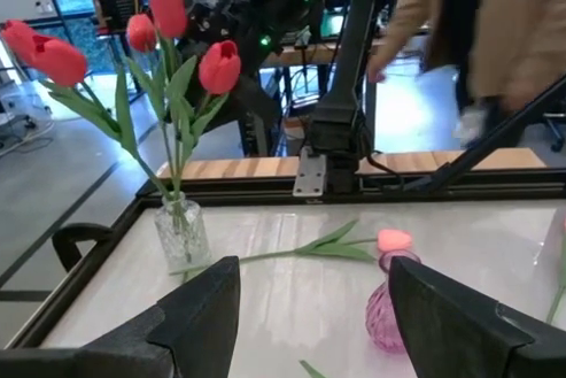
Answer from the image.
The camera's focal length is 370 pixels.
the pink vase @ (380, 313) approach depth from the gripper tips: 21.1cm
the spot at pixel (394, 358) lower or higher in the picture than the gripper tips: lower
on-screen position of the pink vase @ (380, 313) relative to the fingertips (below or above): below
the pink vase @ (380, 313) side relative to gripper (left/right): right
